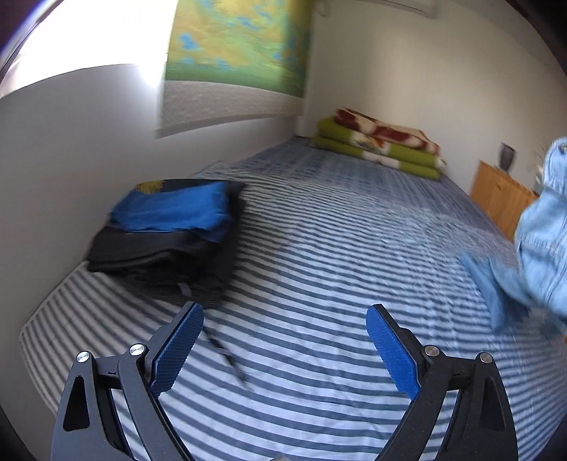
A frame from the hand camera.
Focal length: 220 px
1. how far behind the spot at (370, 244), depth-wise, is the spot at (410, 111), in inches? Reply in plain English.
The offset in depth of the spot at (410, 111) relative to the spot at (370, 244) is 30.3 inches.
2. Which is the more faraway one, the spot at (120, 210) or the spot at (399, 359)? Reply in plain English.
Out of the spot at (120, 210) and the spot at (399, 359), the one further from the camera is the spot at (120, 210).
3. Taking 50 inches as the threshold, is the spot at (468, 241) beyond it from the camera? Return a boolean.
false
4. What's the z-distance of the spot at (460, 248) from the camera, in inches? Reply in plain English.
From the viewpoint of this photo, the spot at (460, 248) is 21.9 inches away.
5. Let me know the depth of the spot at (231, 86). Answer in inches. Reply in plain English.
The range from the camera to the spot at (231, 86) is 26.5 inches.
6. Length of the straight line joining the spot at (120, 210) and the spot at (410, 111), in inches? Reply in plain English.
The straight-line distance between the spot at (120, 210) and the spot at (410, 111) is 75.3 inches.
